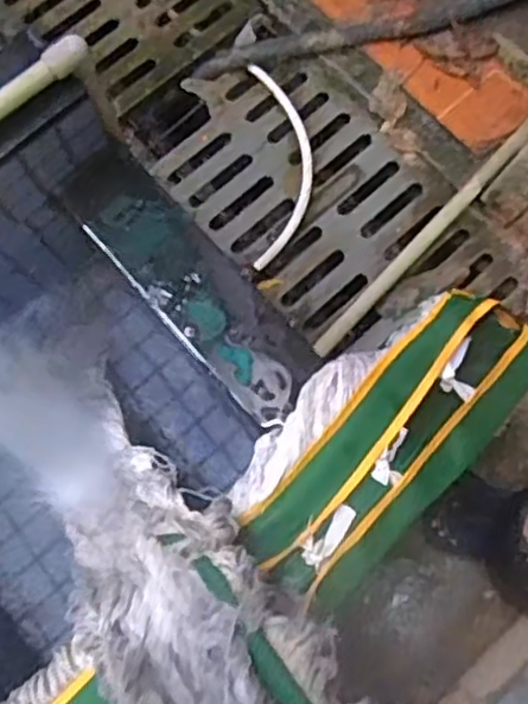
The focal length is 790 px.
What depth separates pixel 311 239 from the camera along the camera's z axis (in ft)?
4.310

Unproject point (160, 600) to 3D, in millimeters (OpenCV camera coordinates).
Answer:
(-98, 229, 775)

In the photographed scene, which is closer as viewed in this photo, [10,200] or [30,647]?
[10,200]

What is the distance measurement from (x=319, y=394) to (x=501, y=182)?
53.1cm

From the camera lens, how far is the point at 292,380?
121.5 cm

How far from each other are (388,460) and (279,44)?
31.35 inches

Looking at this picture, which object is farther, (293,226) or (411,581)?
(293,226)

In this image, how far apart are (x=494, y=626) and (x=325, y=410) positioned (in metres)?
0.497

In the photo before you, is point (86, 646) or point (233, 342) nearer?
point (86, 646)

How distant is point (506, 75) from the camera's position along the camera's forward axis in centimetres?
132.4

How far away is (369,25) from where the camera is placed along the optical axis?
133.4 centimetres

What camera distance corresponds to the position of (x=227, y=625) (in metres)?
0.684

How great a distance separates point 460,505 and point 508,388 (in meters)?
0.316

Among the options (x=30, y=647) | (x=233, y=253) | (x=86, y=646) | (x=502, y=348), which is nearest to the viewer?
(x=86, y=646)

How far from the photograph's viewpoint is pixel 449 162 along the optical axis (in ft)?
4.346

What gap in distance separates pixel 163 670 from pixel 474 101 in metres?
1.037

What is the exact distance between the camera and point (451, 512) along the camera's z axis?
1.171m

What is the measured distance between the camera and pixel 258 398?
1.175 meters

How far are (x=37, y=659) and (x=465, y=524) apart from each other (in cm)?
62.0

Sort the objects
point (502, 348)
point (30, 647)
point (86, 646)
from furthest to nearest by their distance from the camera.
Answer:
1. point (30, 647)
2. point (502, 348)
3. point (86, 646)

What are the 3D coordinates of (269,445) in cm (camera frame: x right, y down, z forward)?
(0.5, 10.0, 89.6)

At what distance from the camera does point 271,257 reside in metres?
1.290

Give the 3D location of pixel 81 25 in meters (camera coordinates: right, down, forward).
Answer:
(-0.327, -0.584, 1.331)
